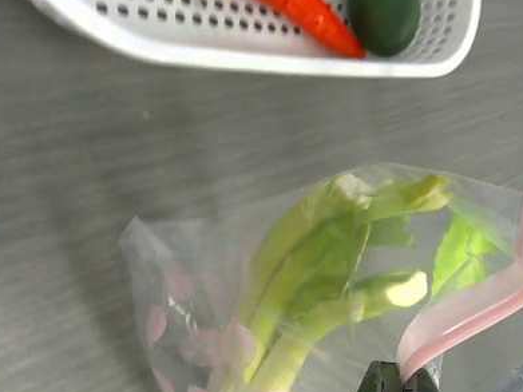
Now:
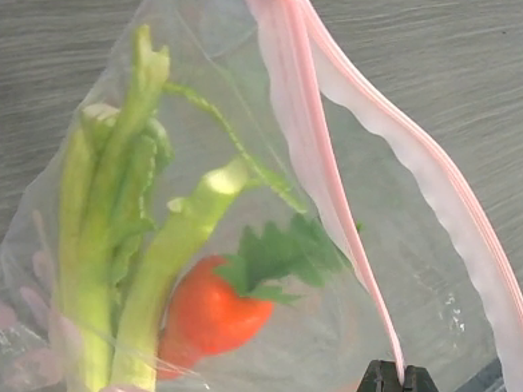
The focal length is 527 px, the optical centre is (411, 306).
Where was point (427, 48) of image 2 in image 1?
[434, 139]
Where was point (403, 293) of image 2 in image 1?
hidden
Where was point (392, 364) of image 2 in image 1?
on the gripper
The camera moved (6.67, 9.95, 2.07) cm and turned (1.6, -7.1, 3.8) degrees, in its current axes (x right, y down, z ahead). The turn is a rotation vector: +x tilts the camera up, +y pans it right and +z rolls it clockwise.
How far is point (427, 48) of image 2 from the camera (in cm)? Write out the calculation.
Match in image 1: (434, 139)
Lens distortion: small
With the camera's turn undone = (434, 139) rotated by (-1.6, 7.1, -3.8) degrees = (489, 150)
Parallax in y = 150 - 48 = 102 px
Pixels from centre = 150 - 306 = -156 px
Depth = (focal length * move down - pixels from centre * move ahead) / parallax = (527 * 9.95 - (-156) * 2.07) / 102 = (5243.65 - (-322.92)) / 102 = 5566.57 / 102 = 54.6 cm
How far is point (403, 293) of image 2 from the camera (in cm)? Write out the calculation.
Match in image 1: hidden, so can't triangulate
Estimated depth: about 54.9 cm
